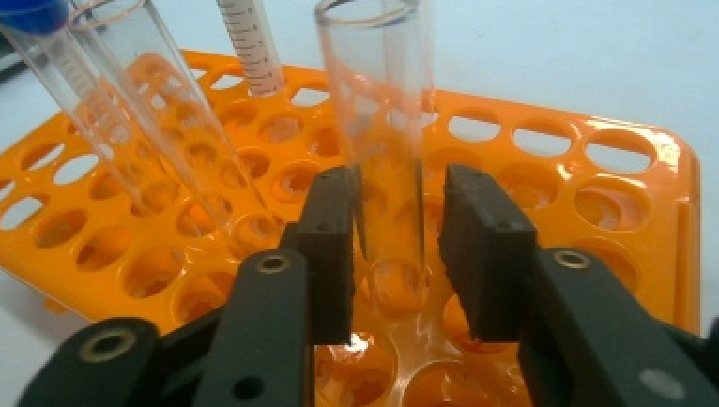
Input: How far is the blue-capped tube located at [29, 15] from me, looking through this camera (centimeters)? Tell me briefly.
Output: Looks like 8.2cm.
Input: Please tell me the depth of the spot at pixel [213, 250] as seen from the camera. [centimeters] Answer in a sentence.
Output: It's roughly 12.1cm from the lens.
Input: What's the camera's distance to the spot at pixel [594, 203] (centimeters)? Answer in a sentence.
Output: The spot at pixel [594, 203] sits about 11.7cm away.
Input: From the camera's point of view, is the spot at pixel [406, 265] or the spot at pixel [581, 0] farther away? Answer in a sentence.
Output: My answer is the spot at pixel [581, 0].
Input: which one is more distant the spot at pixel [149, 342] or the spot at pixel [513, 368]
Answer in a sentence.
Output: The more distant is the spot at pixel [513, 368].
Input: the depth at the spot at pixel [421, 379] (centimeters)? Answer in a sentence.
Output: It's about 9.0cm away.
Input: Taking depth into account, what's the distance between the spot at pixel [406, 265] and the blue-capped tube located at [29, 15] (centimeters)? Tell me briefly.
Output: Estimated: 9.1cm.
